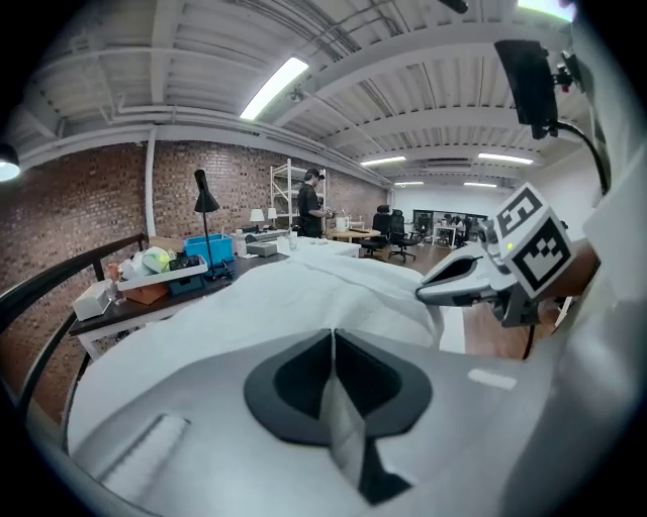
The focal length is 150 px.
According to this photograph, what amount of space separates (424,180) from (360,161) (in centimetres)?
264.7

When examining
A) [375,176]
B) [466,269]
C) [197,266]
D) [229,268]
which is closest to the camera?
[466,269]

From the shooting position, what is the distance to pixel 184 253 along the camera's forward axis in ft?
2.330

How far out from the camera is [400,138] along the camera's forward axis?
3.045m

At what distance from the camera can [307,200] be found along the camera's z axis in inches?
71.49

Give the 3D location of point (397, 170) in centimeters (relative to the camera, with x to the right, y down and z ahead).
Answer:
(257.1, -313.0, 493.0)

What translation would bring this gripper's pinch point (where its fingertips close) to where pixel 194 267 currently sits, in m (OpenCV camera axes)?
(-0.537, -0.005, 0.386)

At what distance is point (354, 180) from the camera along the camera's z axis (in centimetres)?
485.7

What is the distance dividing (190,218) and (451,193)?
24.252ft

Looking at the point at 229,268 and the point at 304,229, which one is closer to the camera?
the point at 229,268

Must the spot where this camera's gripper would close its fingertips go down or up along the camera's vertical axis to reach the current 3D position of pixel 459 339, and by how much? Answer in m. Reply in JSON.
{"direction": "down", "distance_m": 0.156}

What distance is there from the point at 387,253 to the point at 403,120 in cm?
290.5

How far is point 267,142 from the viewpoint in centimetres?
253.3

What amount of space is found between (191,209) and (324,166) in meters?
3.242

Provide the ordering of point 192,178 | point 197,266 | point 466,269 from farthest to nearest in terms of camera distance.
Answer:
point 192,178 > point 197,266 > point 466,269

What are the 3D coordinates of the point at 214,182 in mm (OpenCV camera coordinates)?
(-1867, -1207, 2056)

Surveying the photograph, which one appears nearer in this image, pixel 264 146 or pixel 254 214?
pixel 254 214

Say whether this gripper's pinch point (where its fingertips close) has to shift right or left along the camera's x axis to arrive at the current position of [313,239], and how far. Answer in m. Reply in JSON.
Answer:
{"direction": "left", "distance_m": 0.144}

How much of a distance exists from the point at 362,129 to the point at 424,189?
3736 mm

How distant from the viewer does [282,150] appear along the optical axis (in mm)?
2812

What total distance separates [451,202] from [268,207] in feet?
19.984

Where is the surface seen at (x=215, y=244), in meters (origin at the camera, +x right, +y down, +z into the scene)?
(-0.676, -0.061, 0.805)

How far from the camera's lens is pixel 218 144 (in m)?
1.933

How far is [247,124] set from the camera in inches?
74.09

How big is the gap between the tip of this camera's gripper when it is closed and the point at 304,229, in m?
1.923

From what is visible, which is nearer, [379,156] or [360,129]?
[360,129]

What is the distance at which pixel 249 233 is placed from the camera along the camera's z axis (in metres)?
2.147
